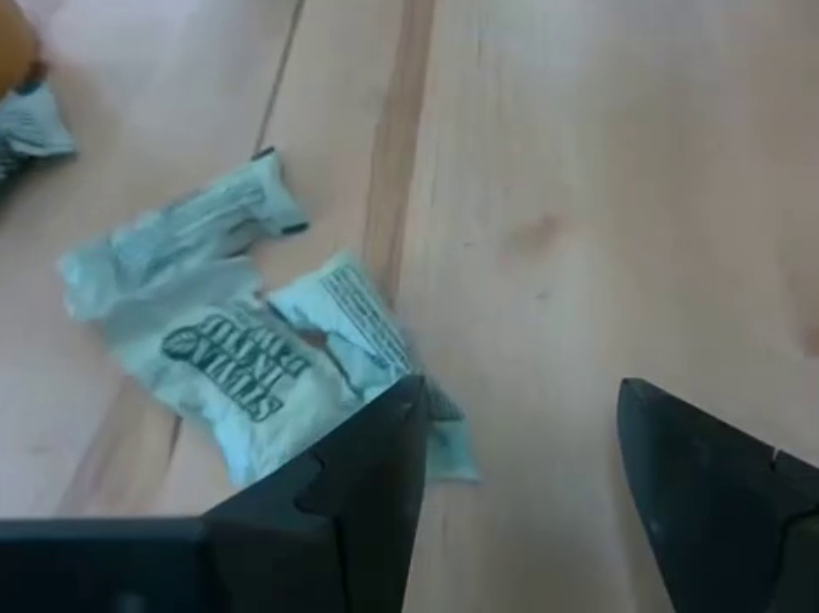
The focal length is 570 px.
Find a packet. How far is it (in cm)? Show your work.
Position in the image: (198, 231)
Edge pixels: (65, 296), (285, 189)
Size in pixels = √((285 - 65)² + (296 - 189)²) = 245 px
Real size ≈ 5.6 cm
Distance from the camera = focal length × real size / size in pixels = 570 × 5.6 / 245 = 13.0 cm
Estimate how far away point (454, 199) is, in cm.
14.5
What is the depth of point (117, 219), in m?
0.151
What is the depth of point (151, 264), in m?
0.133
